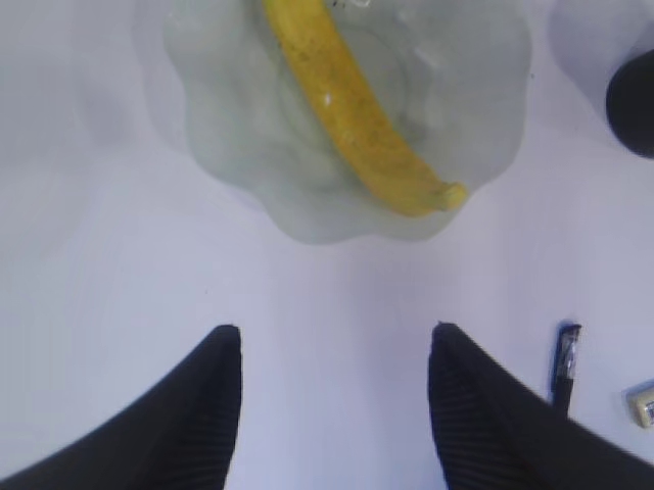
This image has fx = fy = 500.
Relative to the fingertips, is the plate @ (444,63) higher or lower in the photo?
higher
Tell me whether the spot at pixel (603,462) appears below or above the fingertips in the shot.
below
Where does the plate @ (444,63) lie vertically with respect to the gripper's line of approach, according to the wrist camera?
54 mm up
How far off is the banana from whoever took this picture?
311 mm
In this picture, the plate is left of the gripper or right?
right
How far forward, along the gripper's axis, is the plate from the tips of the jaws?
267 mm
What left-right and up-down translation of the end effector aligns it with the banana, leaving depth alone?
6 mm left and 55 mm up
